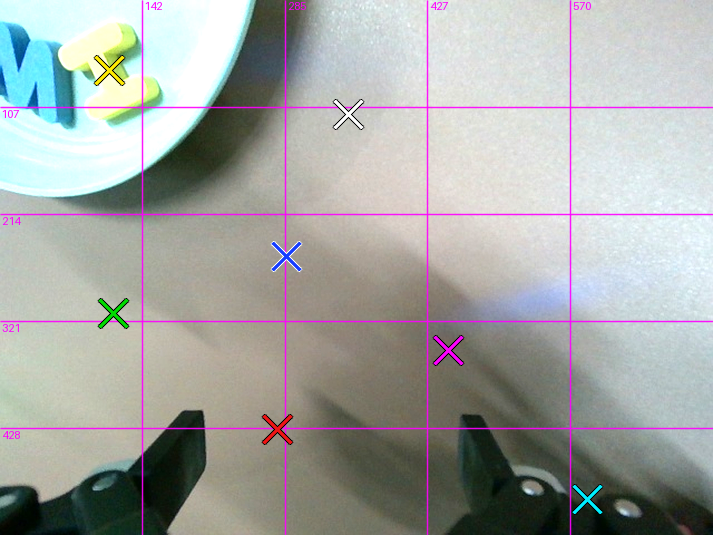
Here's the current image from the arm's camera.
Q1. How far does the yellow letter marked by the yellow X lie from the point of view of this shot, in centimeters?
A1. 16.8 cm

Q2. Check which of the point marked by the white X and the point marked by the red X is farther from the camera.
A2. the point marked by the red X

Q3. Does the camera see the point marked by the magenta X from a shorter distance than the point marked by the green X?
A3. yes

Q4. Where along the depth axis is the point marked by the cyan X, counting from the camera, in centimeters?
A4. 19.4 cm

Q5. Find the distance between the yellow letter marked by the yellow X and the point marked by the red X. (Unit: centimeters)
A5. 17.7 cm

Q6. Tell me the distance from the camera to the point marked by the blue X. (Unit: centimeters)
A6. 19.0 cm

